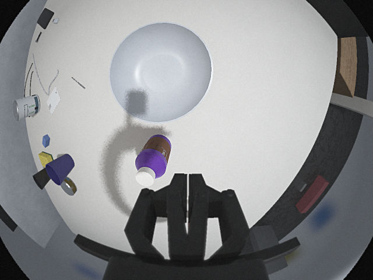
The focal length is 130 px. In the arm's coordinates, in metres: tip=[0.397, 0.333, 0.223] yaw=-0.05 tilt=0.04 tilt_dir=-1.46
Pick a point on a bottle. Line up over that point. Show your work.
Bottle: at (152, 160)
Going straight down, the gripper lands at: (188, 117)
Offset right in the image ≈ -0.057 m
Offset up in the image ≈ -0.049 m
Image right, in the arm's axes = (cos(yaw), sin(yaw)) = (cos(-0.05), sin(-0.05)) = (0.999, -0.050)
Image up, in the arm's axes = (-sin(yaw), cos(yaw)) = (0.050, 0.999)
Move = offset right · image right + offset up · image up = -0.057 · (0.999, -0.050) + (-0.049) · (0.050, 0.999) = (-0.059, -0.046) m
New position = tip + move = (0.397, 0.333) + (-0.059, -0.046) = (0.338, 0.287) m
Length of the move = √((-0.059)² + (-0.046)²) = 0.075 m
Lined up to begin with (within 0.02 m)? 0.075 ≥ 0.02, so no
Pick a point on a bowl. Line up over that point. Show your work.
Bowl: at (161, 72)
Going straight down, the gripper lands at: (188, 117)
Offset right in the image ≈ -0.055 m
Offset up in the image ≈ 0.094 m
Image right, in the arm's axes = (cos(yaw), sin(yaw)) = (cos(-0.05), sin(-0.05)) = (0.999, -0.050)
Image up, in the arm's axes = (-sin(yaw), cos(yaw)) = (0.050, 0.999)
Move = offset right · image right + offset up · image up = -0.055 · (0.999, -0.050) + 0.094 · (0.050, 0.999) = (-0.050, 0.097) m
New position = tip + move = (0.397, 0.333) + (-0.050, 0.097) = (0.347, 0.430) m
Length of the move = √((-0.050)² + 0.097²) = 0.109 m
Lined up to begin with (within 0.02 m)? 0.109 ≥ 0.02, so no
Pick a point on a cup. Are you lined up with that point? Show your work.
Cup: at (60, 168)
Going straight down, the gripper lands at: (188, 117)
Offset right in the image ≈ -0.388 m
Offset up in the image ≈ -0.121 m
Image right, in the arm's axes = (cos(yaw), sin(yaw)) = (cos(-0.05), sin(-0.05)) = (0.999, -0.050)
Image up, in the arm's axes = (-sin(yaw), cos(yaw)) = (0.050, 0.999)
Move = offset right · image right + offset up · image up = -0.388 · (0.999, -0.050) + (-0.121) · (0.050, 0.999) = (-0.394, -0.101) m
New position = tip + move = (0.397, 0.333) + (-0.394, -0.101) = (0.003, 0.232) m
Length of the move = √((-0.394)² + (-0.101)²) = 0.407 m
Lined up (within 0.02 m)? 0.407 ≥ 0.02, so no
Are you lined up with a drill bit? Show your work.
Drill bit: at (79, 83)
Going straight down, the gripper lands at: (188, 117)
Offset right in the image ≈ -0.281 m
Offset up in the image ≈ 0.105 m
Image right, in the arm's axes = (cos(yaw), sin(yaw)) = (cos(-0.05), sin(-0.05)) = (0.999, -0.050)
Image up, in the arm's axes = (-sin(yaw), cos(yaw)) = (0.050, 0.999)
Move = offset right · image right + offset up · image up = -0.281 · (0.999, -0.050) + 0.105 · (0.050, 0.999) = (-0.275, 0.119) m
New position = tip + move = (0.397, 0.333) + (-0.275, 0.119) = (0.122, 0.452) m
Length of the move = √((-0.275)² + 0.119²) = 0.300 m
Lined up (within 0.02 m)? 0.300 ≥ 0.02, so no
